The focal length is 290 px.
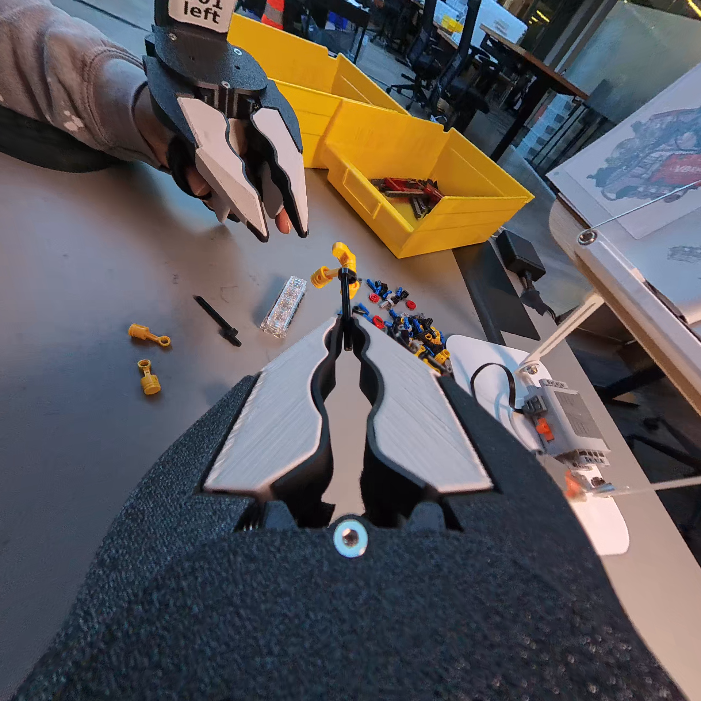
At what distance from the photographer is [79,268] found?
23.0 centimetres

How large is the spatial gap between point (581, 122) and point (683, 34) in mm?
1090

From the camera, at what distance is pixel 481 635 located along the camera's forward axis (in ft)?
0.136

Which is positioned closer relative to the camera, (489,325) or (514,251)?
(489,325)

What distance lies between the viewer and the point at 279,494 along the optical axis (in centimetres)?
6.5

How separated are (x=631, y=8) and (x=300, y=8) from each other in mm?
4760

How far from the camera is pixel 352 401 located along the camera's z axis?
25.8cm

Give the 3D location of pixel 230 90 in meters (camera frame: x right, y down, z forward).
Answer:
(-0.083, -0.180, 0.203)

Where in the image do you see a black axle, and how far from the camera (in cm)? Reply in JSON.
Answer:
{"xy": [345, 299], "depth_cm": 15.4}

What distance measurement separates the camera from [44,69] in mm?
238

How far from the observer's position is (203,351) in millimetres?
231

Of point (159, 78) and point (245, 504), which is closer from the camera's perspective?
point (245, 504)

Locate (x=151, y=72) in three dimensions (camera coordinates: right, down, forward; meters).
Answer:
(-0.125, -0.175, 0.185)

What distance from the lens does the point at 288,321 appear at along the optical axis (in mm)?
263

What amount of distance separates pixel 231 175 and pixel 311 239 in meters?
0.188

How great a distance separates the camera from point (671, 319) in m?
0.178

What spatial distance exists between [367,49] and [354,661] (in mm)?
6879

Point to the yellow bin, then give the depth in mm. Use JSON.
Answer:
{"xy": [436, 235], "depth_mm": 410}

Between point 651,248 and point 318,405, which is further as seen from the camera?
point 651,248
